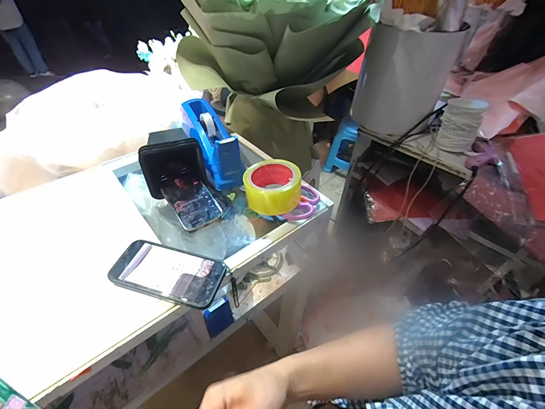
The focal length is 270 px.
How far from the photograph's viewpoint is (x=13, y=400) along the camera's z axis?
180 mm

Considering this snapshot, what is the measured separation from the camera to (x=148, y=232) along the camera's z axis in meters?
0.47

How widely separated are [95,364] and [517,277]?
108.7 centimetres

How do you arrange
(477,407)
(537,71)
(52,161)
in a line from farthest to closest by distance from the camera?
(537,71), (52,161), (477,407)

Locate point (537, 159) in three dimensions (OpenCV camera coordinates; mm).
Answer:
(682, -117, 704)

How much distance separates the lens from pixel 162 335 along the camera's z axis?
0.50 metres

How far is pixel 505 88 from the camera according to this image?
2.598 ft

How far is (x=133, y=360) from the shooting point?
476 millimetres

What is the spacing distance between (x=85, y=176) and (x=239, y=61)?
1.354 feet

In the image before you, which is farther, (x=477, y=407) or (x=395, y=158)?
(x=395, y=158)

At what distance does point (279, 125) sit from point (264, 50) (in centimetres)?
24.7

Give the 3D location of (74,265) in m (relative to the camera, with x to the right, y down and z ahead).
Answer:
(-0.324, 0.101, 0.448)

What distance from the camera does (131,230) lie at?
48.6 cm

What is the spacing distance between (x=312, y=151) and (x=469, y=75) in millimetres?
624

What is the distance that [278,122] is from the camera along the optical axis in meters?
0.78

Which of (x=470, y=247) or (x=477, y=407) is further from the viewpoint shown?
(x=470, y=247)

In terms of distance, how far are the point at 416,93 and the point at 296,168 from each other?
52.3cm

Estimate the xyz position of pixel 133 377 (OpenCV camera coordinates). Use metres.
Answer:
(-0.232, 0.288, 0.457)

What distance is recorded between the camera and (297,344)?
105.4 centimetres

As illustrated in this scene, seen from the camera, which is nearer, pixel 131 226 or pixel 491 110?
pixel 131 226

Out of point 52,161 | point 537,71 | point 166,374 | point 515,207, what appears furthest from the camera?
point 537,71

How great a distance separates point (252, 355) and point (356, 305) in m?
0.44

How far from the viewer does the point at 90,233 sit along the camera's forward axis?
49.6cm
